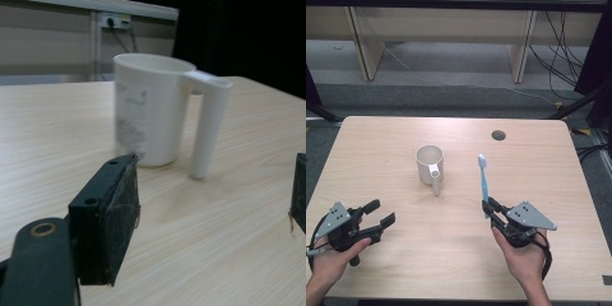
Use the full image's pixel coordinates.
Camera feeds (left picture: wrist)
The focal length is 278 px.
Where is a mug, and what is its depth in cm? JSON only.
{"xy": [158, 109], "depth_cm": 24.4}
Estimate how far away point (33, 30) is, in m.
1.327
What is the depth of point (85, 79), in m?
1.647
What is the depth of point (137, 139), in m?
0.260
